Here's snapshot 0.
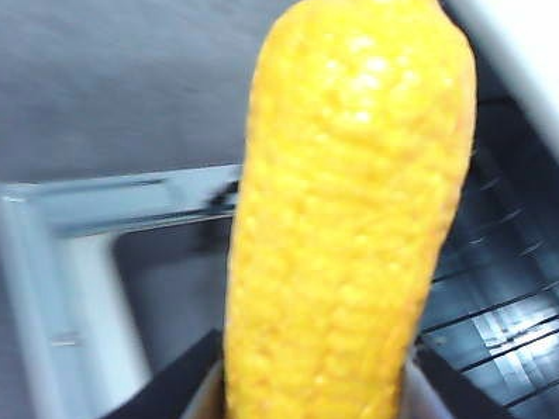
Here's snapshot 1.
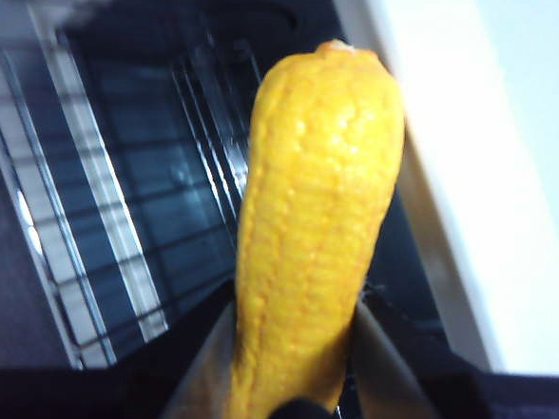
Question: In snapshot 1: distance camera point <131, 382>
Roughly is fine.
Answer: Roughly 0.06 m

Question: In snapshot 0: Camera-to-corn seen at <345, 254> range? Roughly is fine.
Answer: Roughly 0.10 m

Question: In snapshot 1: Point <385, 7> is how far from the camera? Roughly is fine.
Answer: Roughly 0.12 m

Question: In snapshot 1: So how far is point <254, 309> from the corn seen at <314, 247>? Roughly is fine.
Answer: Roughly 0.02 m

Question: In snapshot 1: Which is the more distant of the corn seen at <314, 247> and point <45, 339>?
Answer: Point <45, 339>

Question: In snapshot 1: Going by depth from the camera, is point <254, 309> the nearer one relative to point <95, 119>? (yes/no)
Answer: Yes

